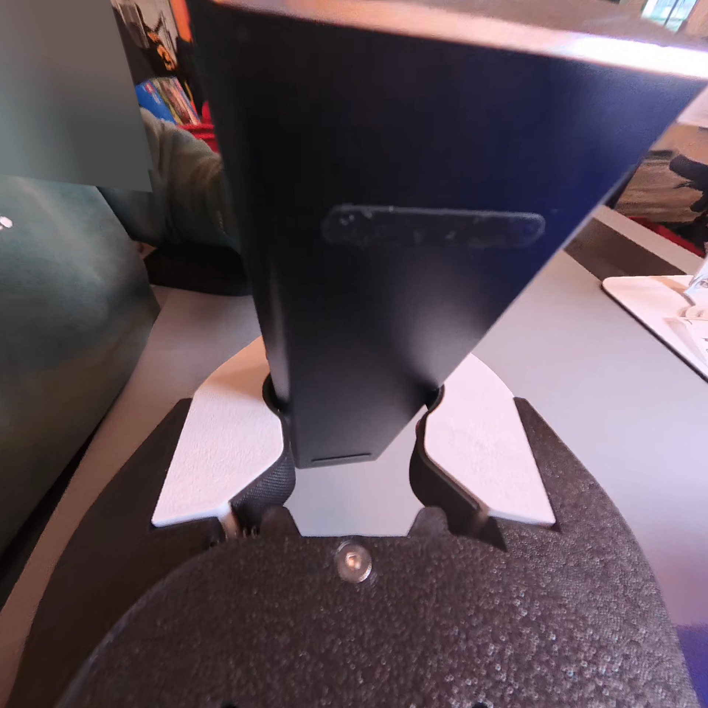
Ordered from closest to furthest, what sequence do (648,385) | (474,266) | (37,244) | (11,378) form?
(474,266) < (11,378) < (37,244) < (648,385)

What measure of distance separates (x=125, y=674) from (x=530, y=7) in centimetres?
9.1

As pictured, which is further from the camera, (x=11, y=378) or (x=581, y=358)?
(x=581, y=358)

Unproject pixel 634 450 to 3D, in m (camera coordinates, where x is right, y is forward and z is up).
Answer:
(0.217, 0.230, -0.075)

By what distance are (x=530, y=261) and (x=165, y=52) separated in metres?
4.344

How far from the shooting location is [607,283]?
1.271ft

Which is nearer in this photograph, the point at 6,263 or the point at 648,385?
the point at 6,263

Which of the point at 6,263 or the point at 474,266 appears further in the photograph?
the point at 6,263

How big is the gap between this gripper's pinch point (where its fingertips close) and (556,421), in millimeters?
207

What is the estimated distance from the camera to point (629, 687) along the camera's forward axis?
0.125 ft

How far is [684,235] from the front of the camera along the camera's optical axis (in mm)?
1910

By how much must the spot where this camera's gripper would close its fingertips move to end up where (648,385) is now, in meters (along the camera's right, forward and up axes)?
(0.274, 0.131, -0.038)

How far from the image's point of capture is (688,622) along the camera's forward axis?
161mm

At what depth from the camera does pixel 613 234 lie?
499mm

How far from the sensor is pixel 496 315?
6.4 centimetres

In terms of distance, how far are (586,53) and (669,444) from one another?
319mm

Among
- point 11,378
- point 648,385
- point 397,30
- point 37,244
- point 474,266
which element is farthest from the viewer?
point 648,385

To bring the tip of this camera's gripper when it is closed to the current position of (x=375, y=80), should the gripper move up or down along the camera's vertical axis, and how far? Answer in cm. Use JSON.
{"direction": "up", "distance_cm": 2.0}

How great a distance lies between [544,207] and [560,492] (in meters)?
0.058

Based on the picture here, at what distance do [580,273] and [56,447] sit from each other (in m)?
0.581

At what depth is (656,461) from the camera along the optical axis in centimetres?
22.5

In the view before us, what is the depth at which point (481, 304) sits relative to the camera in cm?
6.0

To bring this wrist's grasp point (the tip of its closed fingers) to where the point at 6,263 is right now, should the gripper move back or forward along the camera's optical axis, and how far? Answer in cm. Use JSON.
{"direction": "forward", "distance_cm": 4.1}

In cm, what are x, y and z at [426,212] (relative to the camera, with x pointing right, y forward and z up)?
(1.0, 4.3, 2.0)

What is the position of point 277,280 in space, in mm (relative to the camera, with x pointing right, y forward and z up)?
(-13, 50, 12)

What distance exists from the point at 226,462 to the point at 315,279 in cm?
4.9

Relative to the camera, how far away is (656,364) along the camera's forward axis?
293mm
